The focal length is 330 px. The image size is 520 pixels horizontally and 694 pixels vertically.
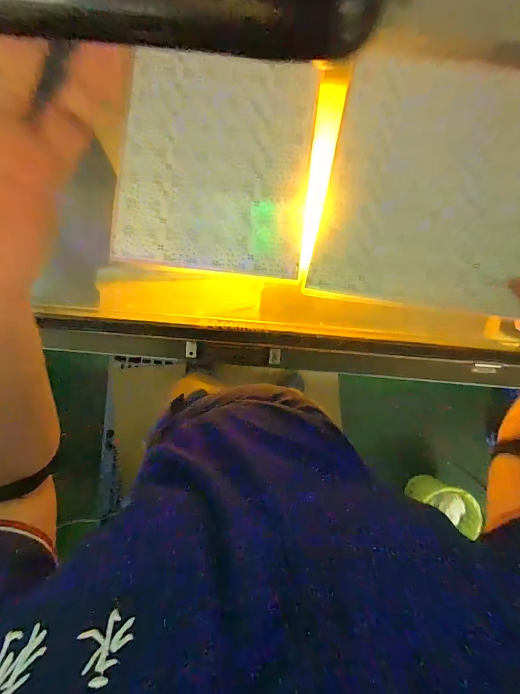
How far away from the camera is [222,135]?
65.7 cm

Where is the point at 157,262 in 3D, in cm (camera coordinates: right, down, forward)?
(-20.2, -16.6, 64.4)

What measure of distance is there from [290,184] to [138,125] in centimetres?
32.6

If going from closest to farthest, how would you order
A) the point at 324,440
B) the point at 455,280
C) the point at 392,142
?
1. the point at 324,440
2. the point at 455,280
3. the point at 392,142

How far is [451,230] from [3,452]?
2.227 feet

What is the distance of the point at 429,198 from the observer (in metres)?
0.584

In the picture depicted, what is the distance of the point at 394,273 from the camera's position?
1.979 ft

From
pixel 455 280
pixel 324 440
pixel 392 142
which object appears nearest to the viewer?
pixel 324 440

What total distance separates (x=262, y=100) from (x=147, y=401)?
64.6 centimetres

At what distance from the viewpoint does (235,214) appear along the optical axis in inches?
25.18

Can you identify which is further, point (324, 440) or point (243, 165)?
point (243, 165)

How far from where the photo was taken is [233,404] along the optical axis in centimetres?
48.0

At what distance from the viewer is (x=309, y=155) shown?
0.646 m

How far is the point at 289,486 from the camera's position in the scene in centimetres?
43.7

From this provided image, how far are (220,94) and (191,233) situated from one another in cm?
28.4

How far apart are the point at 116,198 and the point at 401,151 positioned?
0.554 m

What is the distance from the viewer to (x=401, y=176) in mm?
605

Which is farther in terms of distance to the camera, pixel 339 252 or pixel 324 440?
pixel 339 252

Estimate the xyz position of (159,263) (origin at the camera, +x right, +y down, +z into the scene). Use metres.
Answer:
(-0.198, -0.163, 0.643)

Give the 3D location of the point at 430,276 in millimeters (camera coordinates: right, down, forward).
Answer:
(303, -125, 581)

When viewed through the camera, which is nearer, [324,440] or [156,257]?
[324,440]

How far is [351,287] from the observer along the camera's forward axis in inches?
23.38

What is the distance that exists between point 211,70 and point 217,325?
501 millimetres
